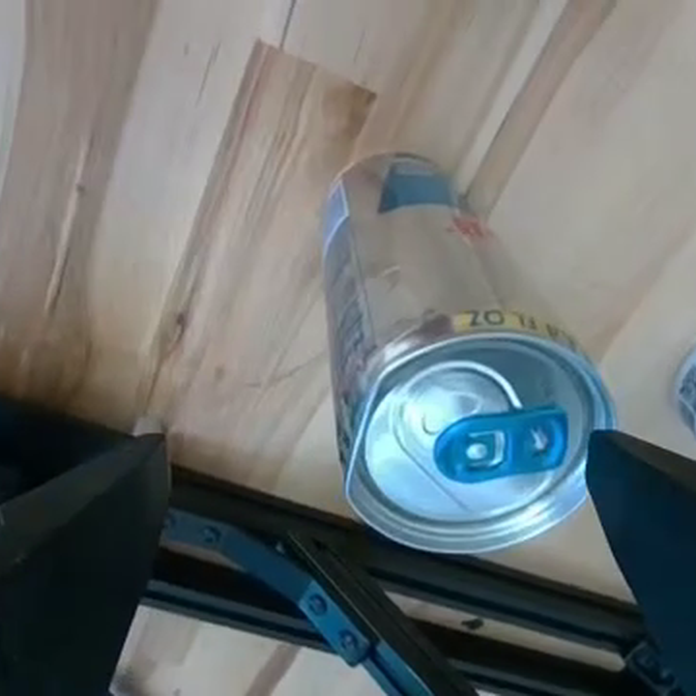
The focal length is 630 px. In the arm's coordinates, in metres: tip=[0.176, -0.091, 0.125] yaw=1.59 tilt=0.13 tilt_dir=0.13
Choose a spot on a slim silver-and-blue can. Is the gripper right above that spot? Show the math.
Slim silver-and-blue can: pixel (466, 418)
Spot straight below the gripper: (381, 438)
Gap right in the picture ≈ 0.016 m
Gap up in the picture ≈ 0.004 m
Picture right, in the arm's axes = (cos(yaw), sin(yaw)) = (cos(1.59), sin(1.59)) = (-0.019, 1.000)
Picture up, in the arm's axes = (-sin(yaw), cos(yaw)) = (-1.000, -0.019)
Move = gap right · picture right + gap up · picture up = 0.016 · (-0.019, 1.000) + 0.004 · (-1.000, -0.019) = (-0.004, 0.016) m
New position = tip + move = (0.176, -0.091) + (-0.004, 0.016) = (0.172, -0.075) m
Length of the move = √((-0.004)² + 0.016²) = 0.016 m
Lined up (within 0.02 m)? 0.016 < 0.02, so yes
